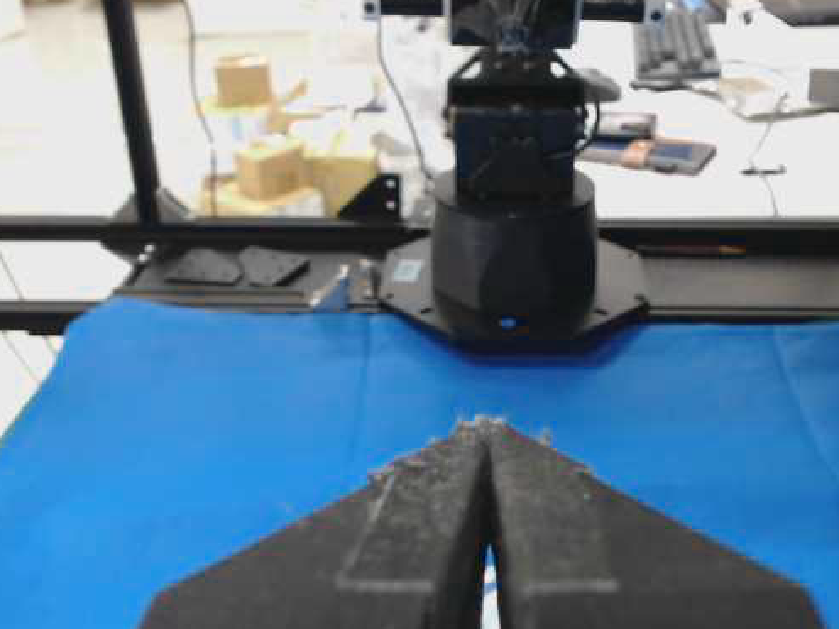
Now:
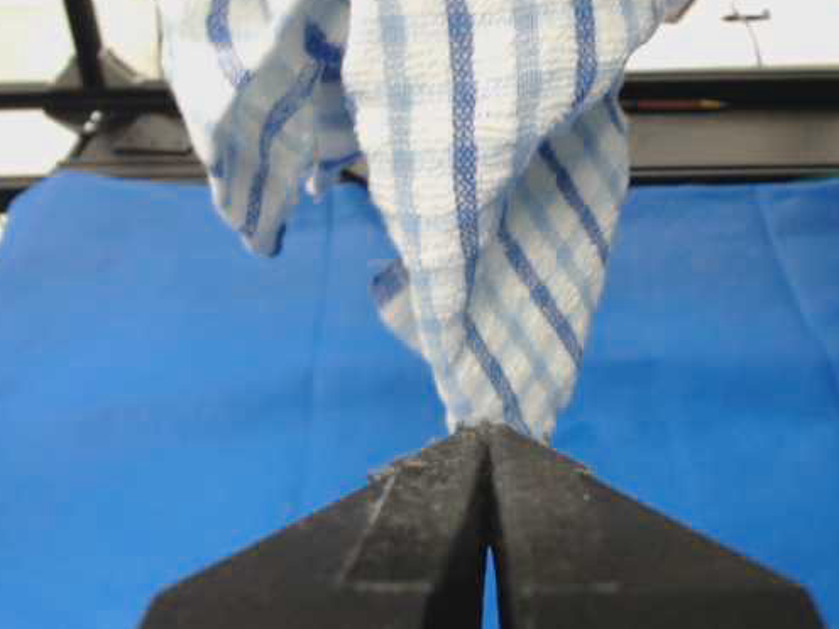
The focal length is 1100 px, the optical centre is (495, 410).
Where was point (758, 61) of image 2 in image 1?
[775, 212]
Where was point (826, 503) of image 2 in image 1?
out of view
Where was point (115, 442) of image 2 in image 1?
[157, 550]
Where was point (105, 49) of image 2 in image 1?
[162, 188]
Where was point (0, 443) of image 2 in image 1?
[47, 549]
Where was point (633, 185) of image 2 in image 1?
[655, 322]
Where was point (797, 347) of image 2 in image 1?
[811, 478]
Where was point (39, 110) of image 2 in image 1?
[97, 242]
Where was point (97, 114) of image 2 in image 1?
[151, 246]
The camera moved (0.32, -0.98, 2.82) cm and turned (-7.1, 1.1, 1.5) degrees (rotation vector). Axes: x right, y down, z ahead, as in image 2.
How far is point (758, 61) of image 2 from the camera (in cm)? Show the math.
In image 1: (775, 212)
Lens distortion: small
Without the rotation = (775, 212) rotated by (7.1, -1.1, -1.5) degrees = (754, 61)
Parallax in x = 754 - 758 = -4 px, too small to triangulate
Estimated depth ≈ 101.1 cm
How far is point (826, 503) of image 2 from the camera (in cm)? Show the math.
In image 1: out of view, so can't triangulate
Estimated depth ≈ 52.7 cm
